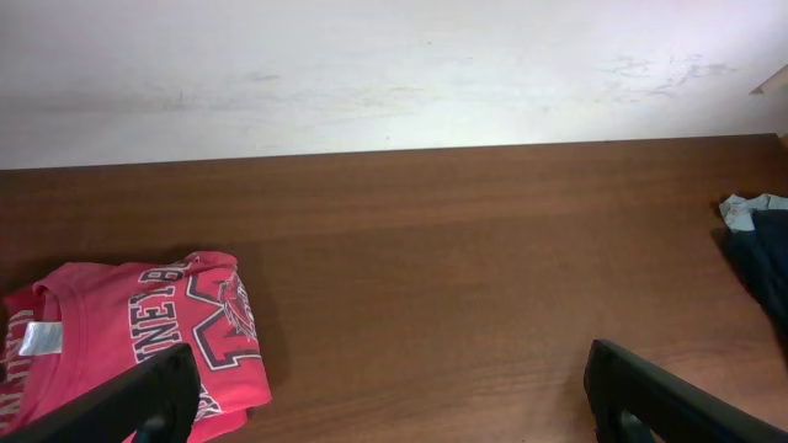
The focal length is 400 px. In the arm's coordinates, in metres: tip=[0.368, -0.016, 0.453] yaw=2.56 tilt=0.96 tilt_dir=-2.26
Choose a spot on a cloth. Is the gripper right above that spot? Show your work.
Cloth: pixel (132, 308)
Where the gripper would land: (336, 424)
Gap right in the image ≈ -0.233 m
Gap up in the image ≈ 0.107 m
Image right, in the arm's axes = (cos(yaw), sin(yaw)) = (cos(2.56), sin(2.56)) = (-0.836, 0.549)
Image up, in the arm's axes = (-sin(yaw), cos(yaw)) = (-0.549, -0.836)
Move = gap right * image right + gap up * image up = -0.233 * (-0.836, 0.549) + 0.107 * (-0.549, -0.836) = (0.136, -0.217) m
New position = tip + move = (0.368, -0.016) + (0.136, -0.217) = (0.504, -0.233) m
Distance to move = sqrt(0.136^2 + (-0.217)^2) = 0.256 m
Lined up (within 0.02 m)? 0.256 >= 0.02, so no
